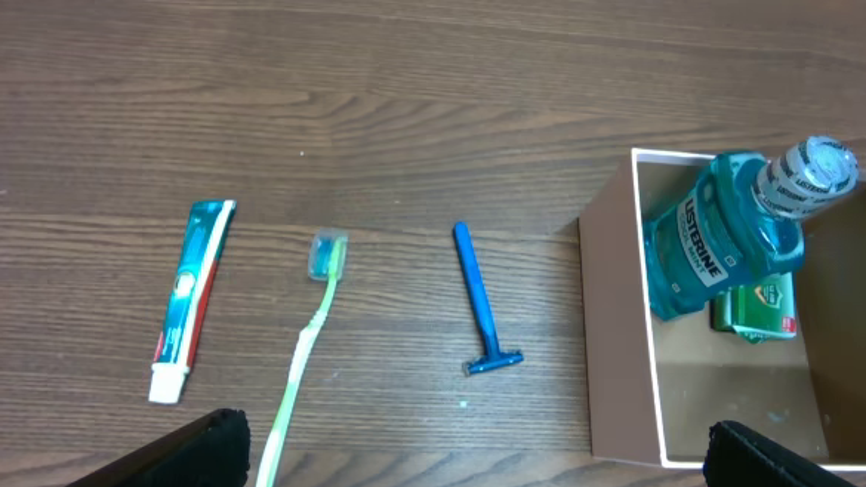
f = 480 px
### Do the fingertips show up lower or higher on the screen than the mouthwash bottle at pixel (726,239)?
In the frame, the fingertips appear lower than the mouthwash bottle at pixel (726,239).

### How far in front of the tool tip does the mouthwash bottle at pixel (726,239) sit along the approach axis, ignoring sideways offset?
Close to 16.6 centimetres.

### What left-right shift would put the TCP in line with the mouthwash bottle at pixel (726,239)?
13.4 centimetres right to line up with the mouthwash bottle at pixel (726,239).

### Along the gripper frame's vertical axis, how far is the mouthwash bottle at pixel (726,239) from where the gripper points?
In the gripper frame, the vertical correction needed to align with the mouthwash bottle at pixel (726,239) is 2.7 centimetres down.

